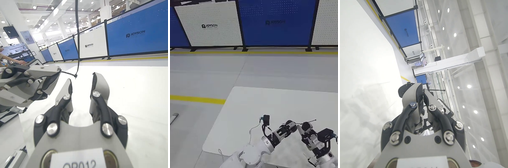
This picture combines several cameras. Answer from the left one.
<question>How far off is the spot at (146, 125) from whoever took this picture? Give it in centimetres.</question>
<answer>18.8</answer>
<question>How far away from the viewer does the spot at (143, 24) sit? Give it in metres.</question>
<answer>1.522</answer>
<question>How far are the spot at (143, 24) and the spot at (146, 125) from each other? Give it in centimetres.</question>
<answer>227.0</answer>
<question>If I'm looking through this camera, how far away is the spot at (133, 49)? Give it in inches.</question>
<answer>74.6</answer>
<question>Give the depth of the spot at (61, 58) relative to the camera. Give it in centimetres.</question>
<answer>354.6</answer>
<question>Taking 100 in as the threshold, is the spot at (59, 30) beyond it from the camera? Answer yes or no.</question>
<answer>yes</answer>
